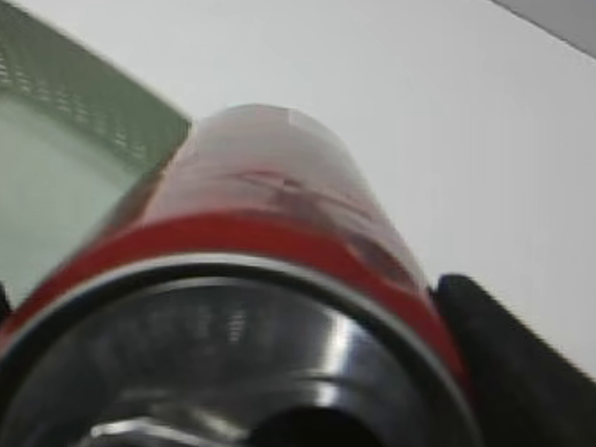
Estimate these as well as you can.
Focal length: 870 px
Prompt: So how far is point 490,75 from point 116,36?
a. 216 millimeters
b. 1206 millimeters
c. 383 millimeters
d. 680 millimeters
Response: a.

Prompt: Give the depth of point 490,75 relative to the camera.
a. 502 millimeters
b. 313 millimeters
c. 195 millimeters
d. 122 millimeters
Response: a.

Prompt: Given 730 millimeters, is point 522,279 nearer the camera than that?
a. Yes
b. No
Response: a.

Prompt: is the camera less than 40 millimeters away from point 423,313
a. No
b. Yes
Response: a.

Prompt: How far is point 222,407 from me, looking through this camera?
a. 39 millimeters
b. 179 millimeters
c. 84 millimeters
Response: c.

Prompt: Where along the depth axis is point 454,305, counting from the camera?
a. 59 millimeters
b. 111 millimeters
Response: b.

